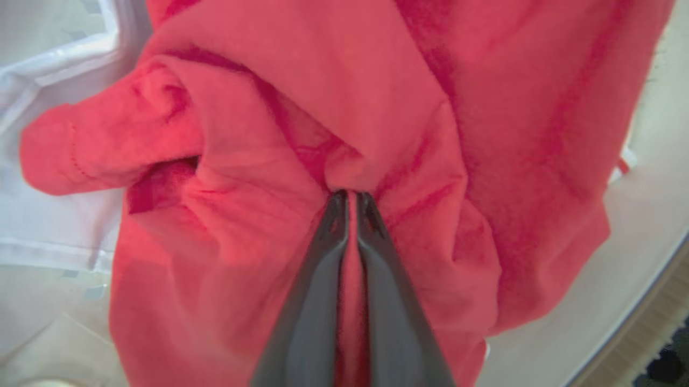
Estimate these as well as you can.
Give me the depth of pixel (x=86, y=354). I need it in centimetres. 9.9 centimetres.
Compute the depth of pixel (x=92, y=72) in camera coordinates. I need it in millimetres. 98 millimetres.
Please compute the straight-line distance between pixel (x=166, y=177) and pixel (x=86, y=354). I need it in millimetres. 81 millimetres.
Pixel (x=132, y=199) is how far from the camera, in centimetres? 9.8 centimetres.
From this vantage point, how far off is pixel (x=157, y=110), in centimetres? 8.4 centimetres.
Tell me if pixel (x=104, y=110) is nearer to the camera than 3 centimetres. Nope.
